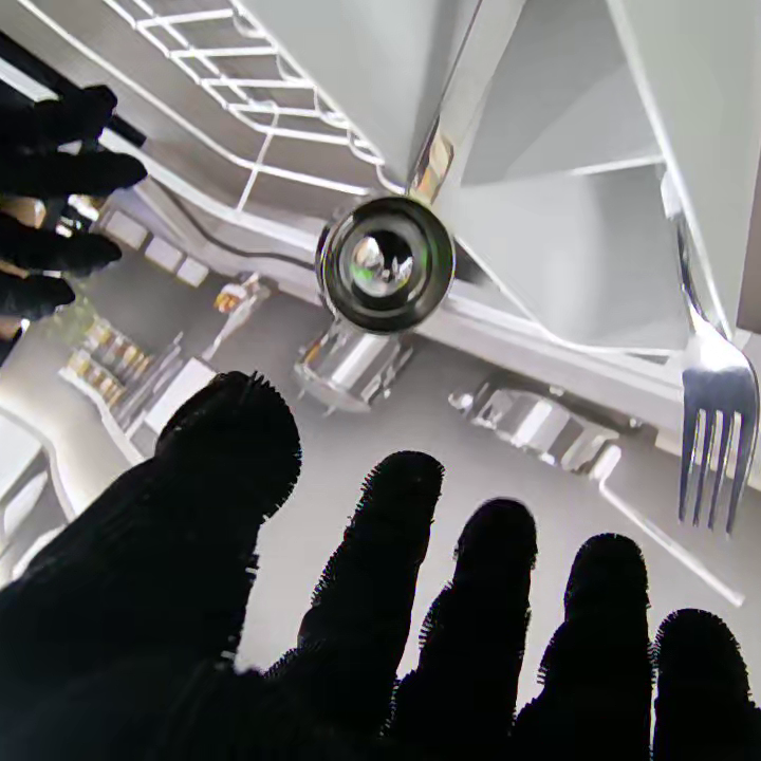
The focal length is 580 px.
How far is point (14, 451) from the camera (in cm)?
91.0
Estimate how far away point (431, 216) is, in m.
0.131
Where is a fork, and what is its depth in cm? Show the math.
Pixel: (719, 371)
Edges: (683, 374), (755, 373)
Span in the image = √((755 − 683)² + (374 − 373)²) = 72 px
Physical span ≈ 2.0 cm
Distance from the camera = focal length × physical span / span in the image = 580 × 2.0 / 72 = 16.1 cm
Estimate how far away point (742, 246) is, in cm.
15.5
